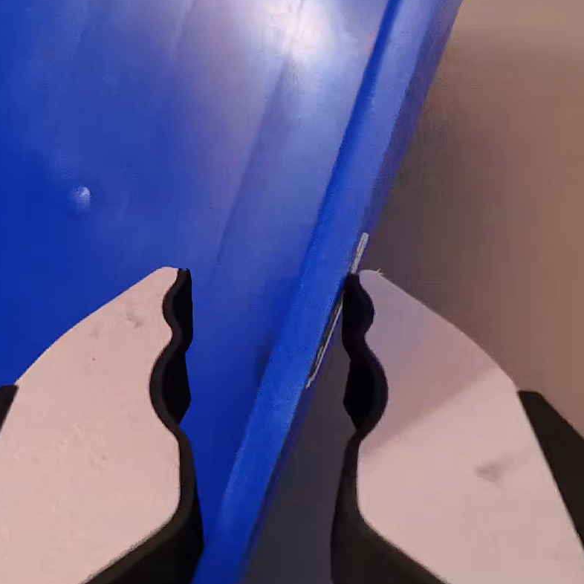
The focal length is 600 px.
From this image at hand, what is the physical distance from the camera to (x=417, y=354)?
0.10m

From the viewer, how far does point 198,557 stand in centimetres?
8.1

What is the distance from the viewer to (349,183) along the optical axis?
0.267 ft

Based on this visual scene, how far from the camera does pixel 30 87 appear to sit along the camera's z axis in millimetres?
193

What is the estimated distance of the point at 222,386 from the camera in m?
0.17

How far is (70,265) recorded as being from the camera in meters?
0.19

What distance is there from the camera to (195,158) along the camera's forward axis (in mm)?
178

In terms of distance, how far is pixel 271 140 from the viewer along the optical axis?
0.17 m
